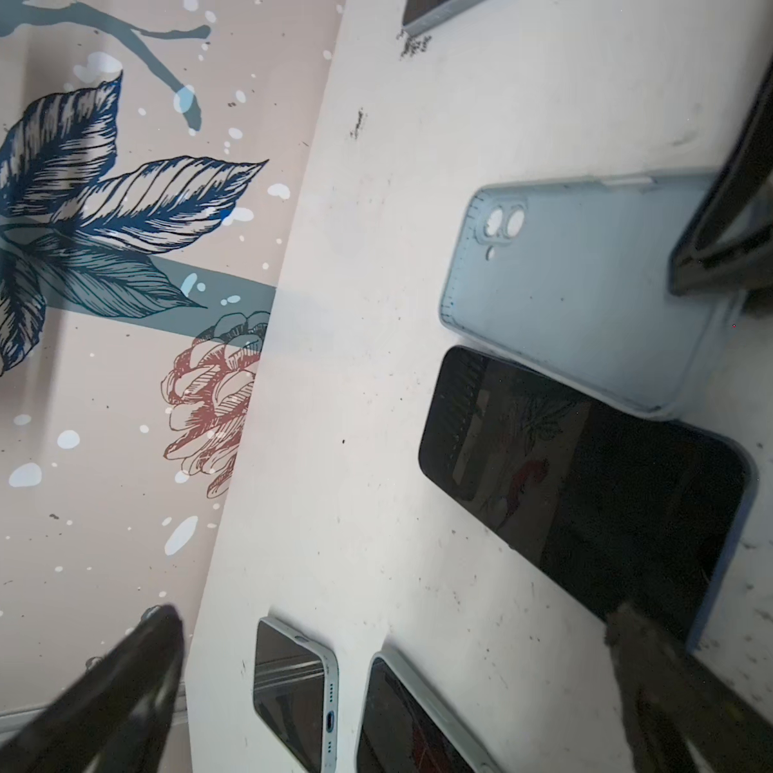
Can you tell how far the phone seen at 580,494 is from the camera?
16.8 centimeters.
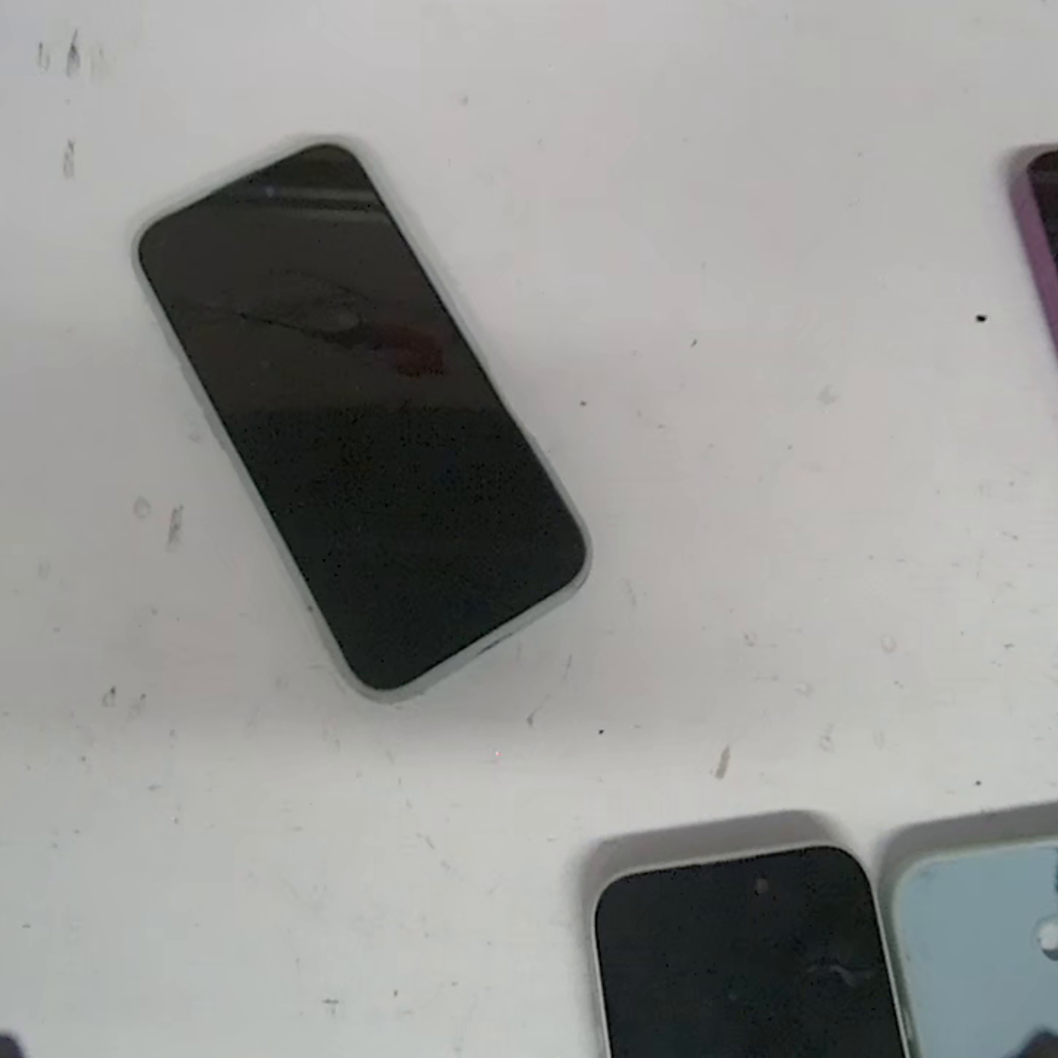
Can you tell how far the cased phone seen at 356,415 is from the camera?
27.0 centimeters.
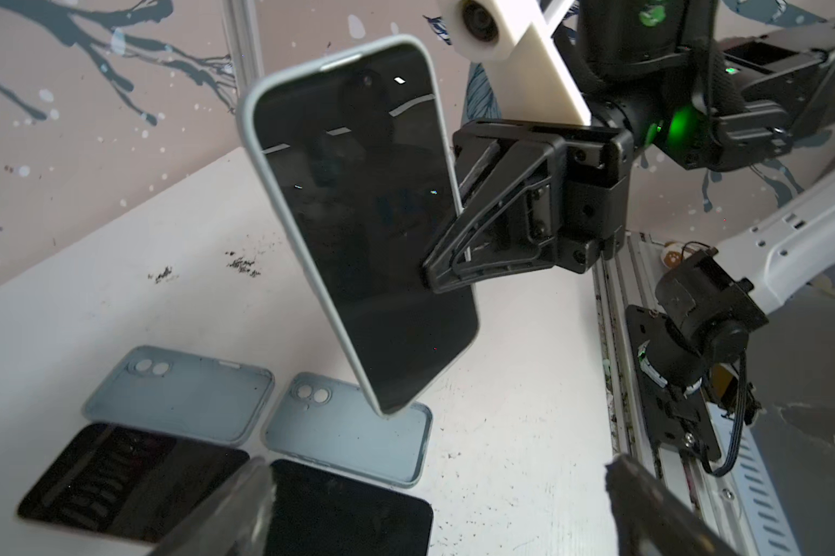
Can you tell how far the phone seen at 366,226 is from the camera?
14.1 centimeters.
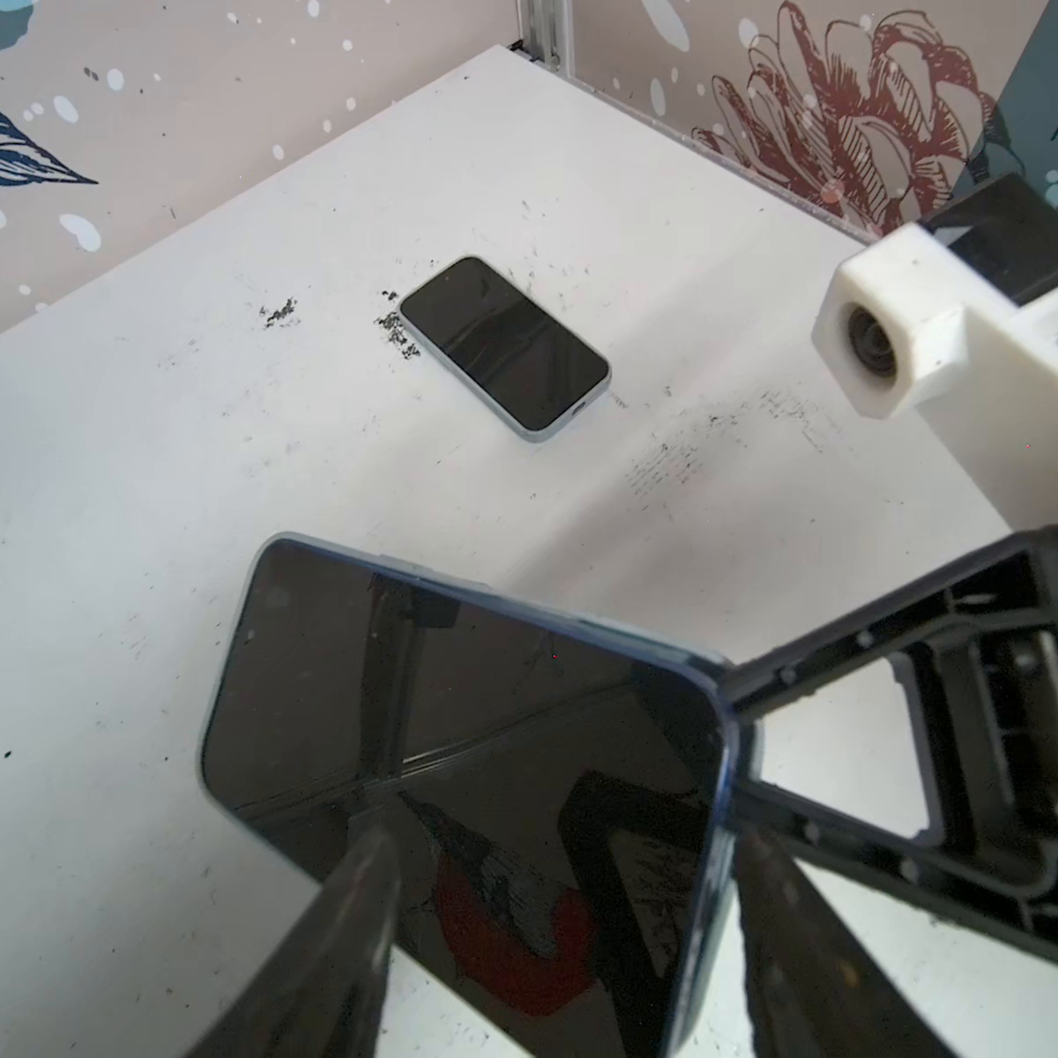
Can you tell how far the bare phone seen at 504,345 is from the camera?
39.2 centimeters.
